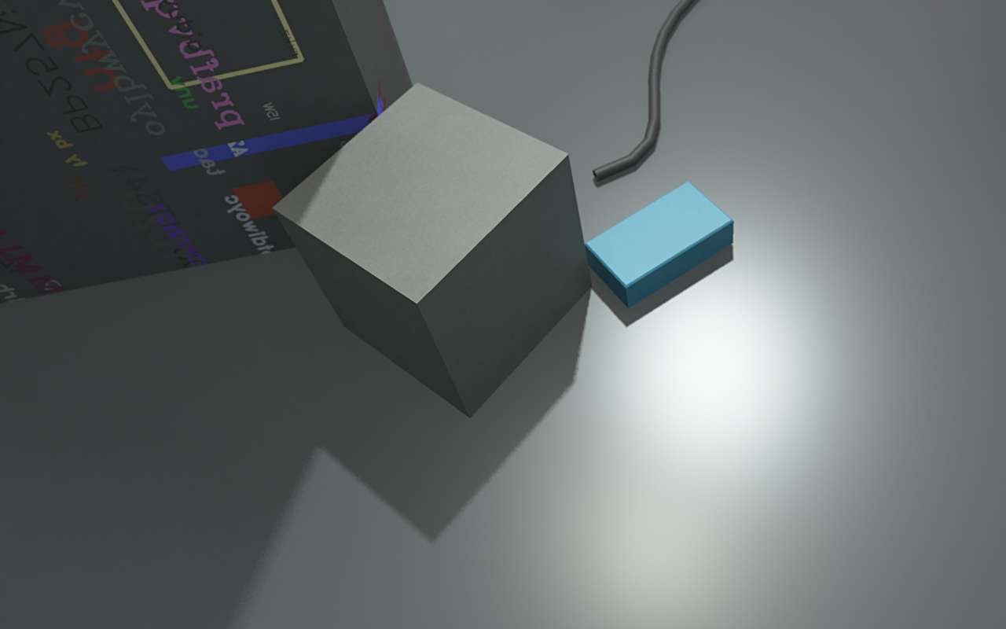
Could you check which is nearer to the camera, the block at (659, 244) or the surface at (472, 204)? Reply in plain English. It's the surface at (472, 204).
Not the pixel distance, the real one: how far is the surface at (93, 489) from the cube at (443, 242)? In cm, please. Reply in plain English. Roughly 12.1 cm in a straight line.
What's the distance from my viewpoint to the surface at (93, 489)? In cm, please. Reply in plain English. I'd say 22.8 cm.
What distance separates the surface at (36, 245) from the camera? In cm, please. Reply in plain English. Close to 25.5 cm.
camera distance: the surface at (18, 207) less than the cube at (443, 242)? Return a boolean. false
